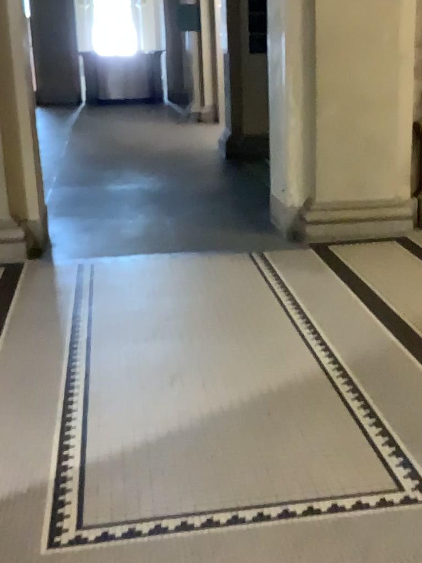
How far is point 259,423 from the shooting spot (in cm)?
339

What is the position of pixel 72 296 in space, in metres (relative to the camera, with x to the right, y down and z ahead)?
(-0.78, 0.08, 5.03)

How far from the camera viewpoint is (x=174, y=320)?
4538 millimetres

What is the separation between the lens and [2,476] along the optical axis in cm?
308

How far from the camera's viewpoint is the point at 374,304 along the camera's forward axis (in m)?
4.67

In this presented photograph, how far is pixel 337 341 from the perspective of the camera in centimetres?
418

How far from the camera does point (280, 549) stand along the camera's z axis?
259 centimetres

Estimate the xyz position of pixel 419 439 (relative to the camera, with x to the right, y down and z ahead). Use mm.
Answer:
(761, 577, 3190)

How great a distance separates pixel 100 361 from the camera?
4.06 m

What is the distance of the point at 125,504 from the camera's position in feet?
9.40

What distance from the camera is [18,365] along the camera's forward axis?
4064 mm

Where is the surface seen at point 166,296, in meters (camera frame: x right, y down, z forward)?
(-0.25, 0.08, 4.91)
